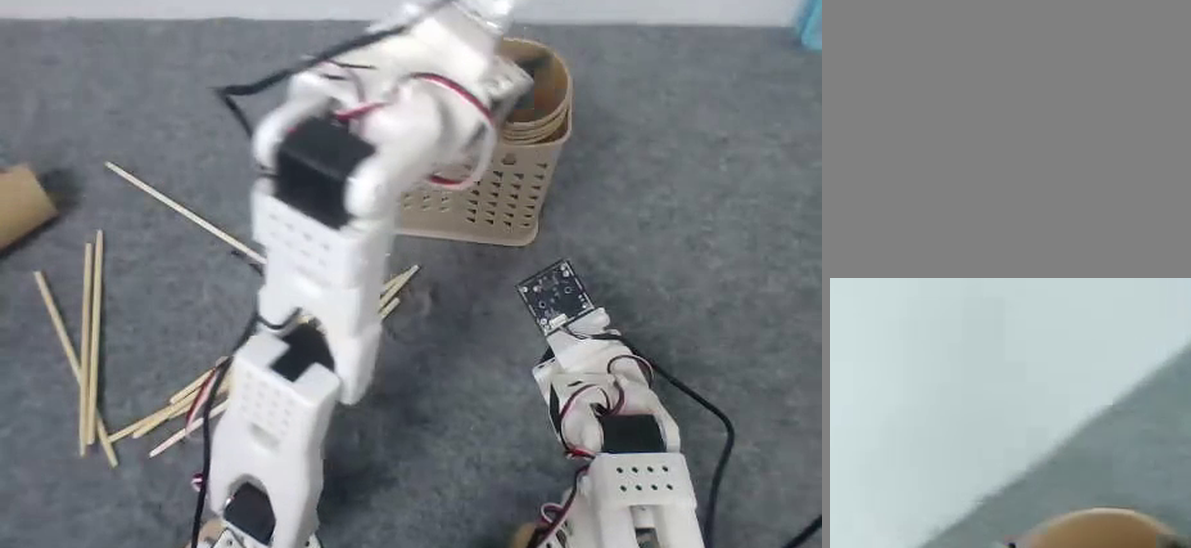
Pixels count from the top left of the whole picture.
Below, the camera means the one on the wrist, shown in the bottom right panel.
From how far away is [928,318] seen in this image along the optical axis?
0.43m

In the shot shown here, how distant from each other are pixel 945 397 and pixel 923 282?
0.09m

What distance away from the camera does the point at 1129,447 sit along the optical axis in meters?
0.45

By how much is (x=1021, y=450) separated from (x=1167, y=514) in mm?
159

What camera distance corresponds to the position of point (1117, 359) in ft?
1.76

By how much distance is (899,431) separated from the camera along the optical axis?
460mm

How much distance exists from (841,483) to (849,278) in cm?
15.0

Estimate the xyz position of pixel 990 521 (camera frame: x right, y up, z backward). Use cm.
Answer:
(-1.5, -8.0, -44.7)

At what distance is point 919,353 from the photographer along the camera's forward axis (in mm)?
440

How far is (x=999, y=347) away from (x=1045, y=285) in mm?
57

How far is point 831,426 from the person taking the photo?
1.417ft

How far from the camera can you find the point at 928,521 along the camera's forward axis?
505 millimetres

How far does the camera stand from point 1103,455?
1.495 ft

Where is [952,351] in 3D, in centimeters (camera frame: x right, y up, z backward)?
(-4.1, 4.4, -45.2)

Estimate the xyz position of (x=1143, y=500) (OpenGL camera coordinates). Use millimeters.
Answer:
(92, -61, -417)

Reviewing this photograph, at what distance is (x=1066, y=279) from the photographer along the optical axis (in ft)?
1.56

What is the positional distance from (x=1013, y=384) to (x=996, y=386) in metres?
0.01

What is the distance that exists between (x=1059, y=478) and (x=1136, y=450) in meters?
0.06
